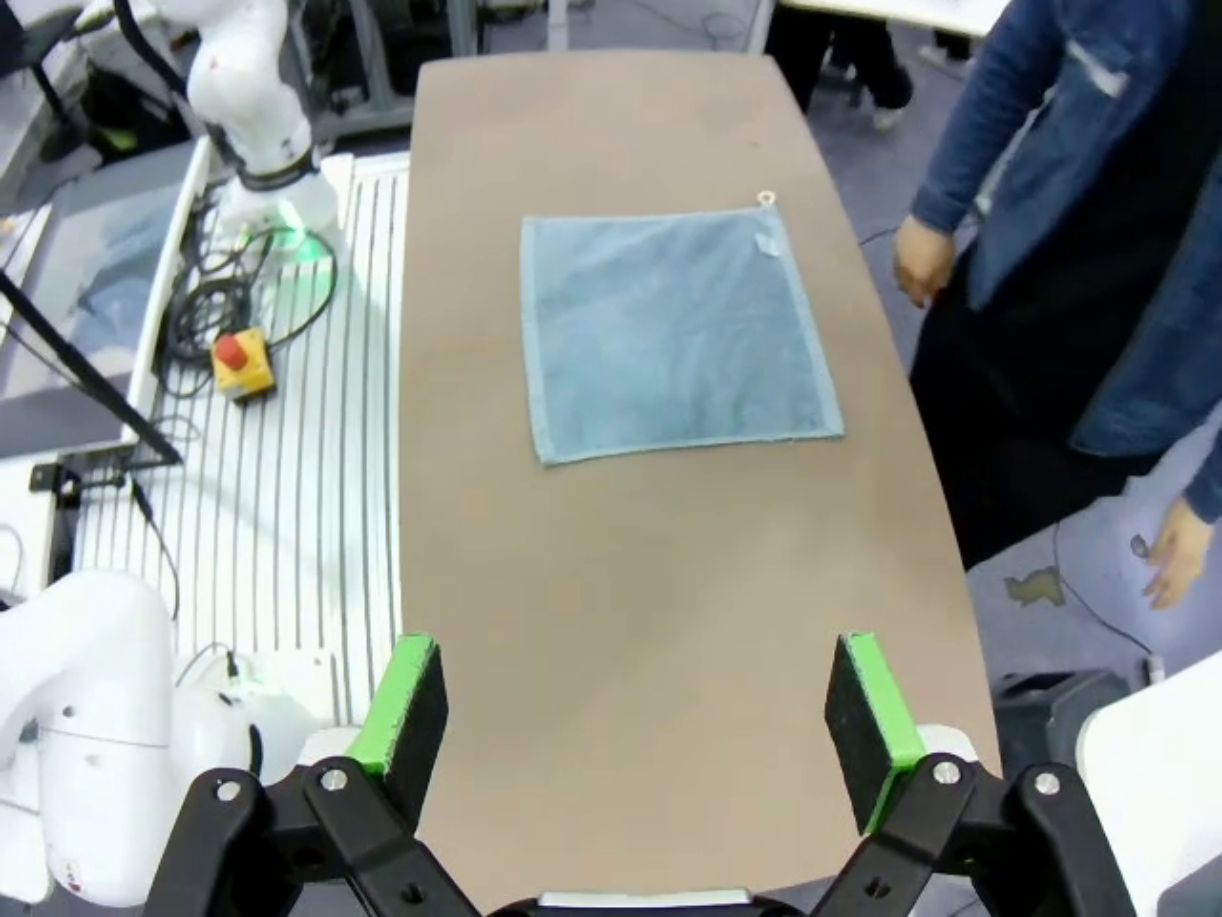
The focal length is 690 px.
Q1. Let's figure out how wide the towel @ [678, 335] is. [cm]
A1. 34.9 centimeters.

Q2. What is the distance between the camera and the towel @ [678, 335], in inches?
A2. 31.0 inches.

